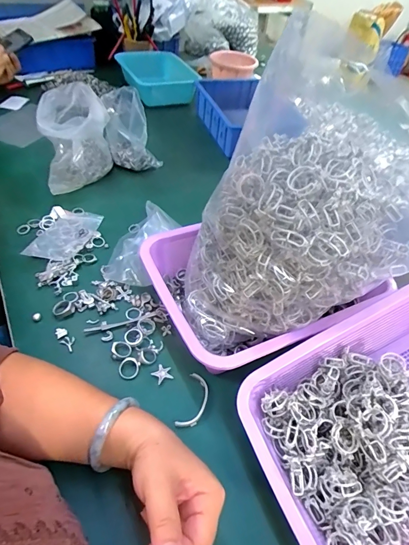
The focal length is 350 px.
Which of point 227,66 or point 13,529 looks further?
point 227,66

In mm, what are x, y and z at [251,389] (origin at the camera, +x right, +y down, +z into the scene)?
(49, 121, 359)

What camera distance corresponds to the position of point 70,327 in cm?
45.7

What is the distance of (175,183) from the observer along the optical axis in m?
0.73

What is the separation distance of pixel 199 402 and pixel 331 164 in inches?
11.31

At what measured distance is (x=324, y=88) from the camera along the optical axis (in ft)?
3.65

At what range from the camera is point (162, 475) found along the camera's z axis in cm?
26.3

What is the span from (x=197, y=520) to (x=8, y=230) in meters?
0.51

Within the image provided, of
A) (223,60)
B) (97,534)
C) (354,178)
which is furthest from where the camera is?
(223,60)

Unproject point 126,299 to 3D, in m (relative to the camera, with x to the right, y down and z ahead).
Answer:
(-0.112, 0.039, 0.497)

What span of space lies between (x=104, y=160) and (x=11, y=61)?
39.1 cm

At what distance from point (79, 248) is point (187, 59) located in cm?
107.9

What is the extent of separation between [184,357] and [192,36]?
1344 millimetres

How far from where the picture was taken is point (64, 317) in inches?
18.28

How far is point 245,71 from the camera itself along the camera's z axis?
1091 millimetres

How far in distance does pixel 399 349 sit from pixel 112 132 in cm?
63.4

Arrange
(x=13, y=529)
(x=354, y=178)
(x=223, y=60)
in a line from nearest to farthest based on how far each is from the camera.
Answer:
(x=13, y=529)
(x=354, y=178)
(x=223, y=60)

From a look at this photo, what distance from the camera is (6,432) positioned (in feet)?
1.00

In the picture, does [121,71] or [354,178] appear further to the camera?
[121,71]

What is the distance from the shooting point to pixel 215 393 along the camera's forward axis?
1.350 ft

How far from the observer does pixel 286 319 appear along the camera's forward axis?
365 mm

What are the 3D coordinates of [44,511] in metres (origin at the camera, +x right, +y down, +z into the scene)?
(-0.109, 0.163, 0.236)

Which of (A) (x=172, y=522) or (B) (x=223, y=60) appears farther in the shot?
(B) (x=223, y=60)
